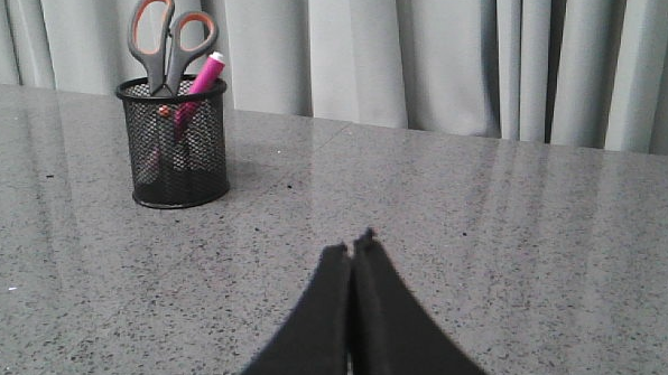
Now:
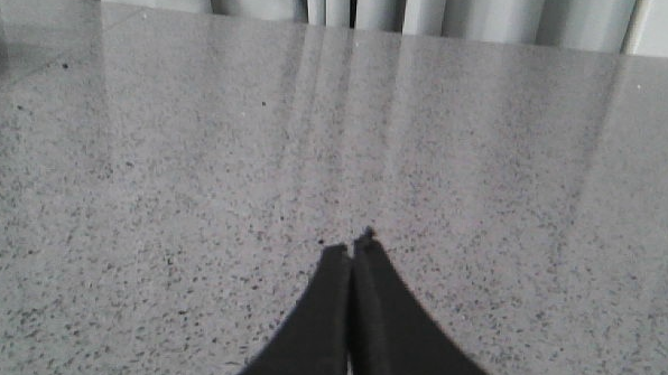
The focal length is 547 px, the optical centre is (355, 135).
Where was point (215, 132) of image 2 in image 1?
[420, 265]
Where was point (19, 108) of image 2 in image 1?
[256, 230]
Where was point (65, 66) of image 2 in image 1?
[289, 187]
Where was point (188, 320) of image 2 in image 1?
out of view
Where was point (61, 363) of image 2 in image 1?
out of view
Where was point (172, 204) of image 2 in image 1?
hidden
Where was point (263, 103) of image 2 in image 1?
[464, 233]
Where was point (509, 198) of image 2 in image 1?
out of view
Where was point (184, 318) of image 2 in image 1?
out of view
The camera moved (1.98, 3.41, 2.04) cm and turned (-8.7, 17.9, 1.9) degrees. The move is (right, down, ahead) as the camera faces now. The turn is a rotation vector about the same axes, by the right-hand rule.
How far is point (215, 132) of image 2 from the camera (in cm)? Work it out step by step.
In image 1: (420, 265)
Lens distortion: small
Without the rotation = (420, 265) rotated by (8.7, -17.9, -1.9) degrees = (251, 181)
Disparity in y = 181 − 132 = 49 px
Pixels from centre = 181 − 135 = 46 px
Depth = (focal length × move down − pixels from centre × move ahead) / disparity = (547 × 3.41 − 46 × 2.04) / 49 = (1865.27 − 93.84) / 49 = 1771.43 / 49 = 36.2 cm
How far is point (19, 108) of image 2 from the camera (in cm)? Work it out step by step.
In image 1: (256, 230)
Lens distortion: small
Without the rotation = (256, 230) rotated by (8.7, -17.9, -1.9) degrees = (68, 158)
Disparity in y = 158 − 108 = 50 px
Pixels from centre = 158 − 135 = 23 px
Depth = (focal length × move down − pixels from centre × move ahead) / disparity = (547 × 3.41 − 23 × 2.04) / 50 = (1865.27 − 46.92) / 50 = 1818.35 / 50 = 36.4 cm
